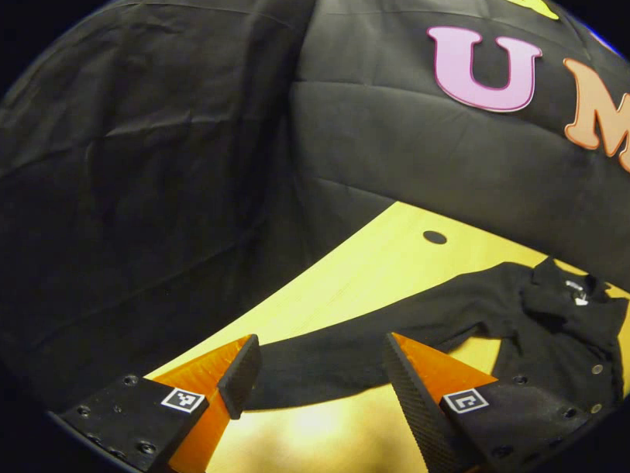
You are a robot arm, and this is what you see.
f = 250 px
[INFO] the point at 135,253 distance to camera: 41 cm
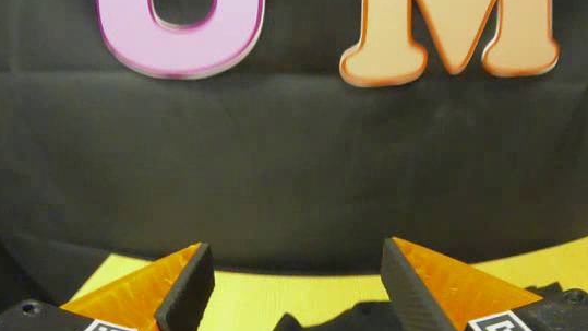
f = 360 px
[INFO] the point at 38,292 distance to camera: 65 cm
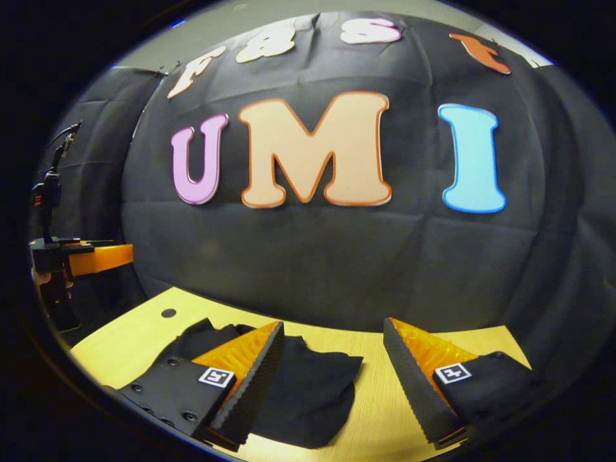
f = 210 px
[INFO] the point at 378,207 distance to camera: 42 cm
